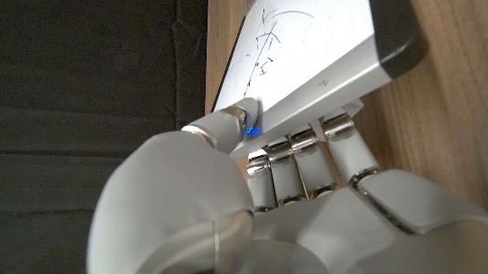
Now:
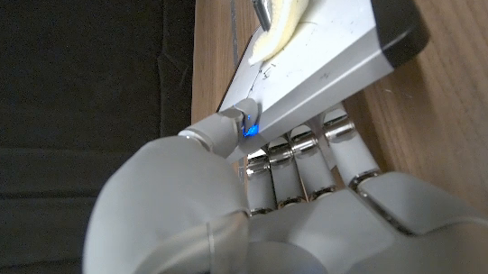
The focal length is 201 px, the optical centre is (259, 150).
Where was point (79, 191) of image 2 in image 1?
[104, 153]
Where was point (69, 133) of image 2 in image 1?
[92, 99]
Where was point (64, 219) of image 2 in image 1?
[92, 177]
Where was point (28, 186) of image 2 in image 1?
[60, 146]
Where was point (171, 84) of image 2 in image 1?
[186, 52]
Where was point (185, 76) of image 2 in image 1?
[199, 44]
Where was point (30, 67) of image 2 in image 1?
[53, 33]
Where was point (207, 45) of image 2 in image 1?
[220, 10]
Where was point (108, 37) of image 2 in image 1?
[123, 2]
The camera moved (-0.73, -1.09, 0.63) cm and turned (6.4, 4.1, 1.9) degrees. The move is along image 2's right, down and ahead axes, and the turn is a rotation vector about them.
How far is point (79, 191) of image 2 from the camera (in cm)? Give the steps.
Same point in image 1: (104, 153)
Lens distortion: small
Corrected for the turn = (104, 153) rotated by (-6.4, -4.1, -1.9) degrees = (79, 182)
Disparity in y = 182 − 191 = -9 px, too small to triangulate
Estimated depth ≈ 41.2 cm
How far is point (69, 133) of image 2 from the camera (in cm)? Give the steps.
Same point in image 1: (92, 99)
Lens distortion: small
Corrected for the turn = (92, 99) rotated by (-6.4, -4.1, -1.9) degrees = (69, 126)
Disparity in y = 126 − 133 = -7 px, too small to triangulate
Estimated depth ≈ 43.2 cm
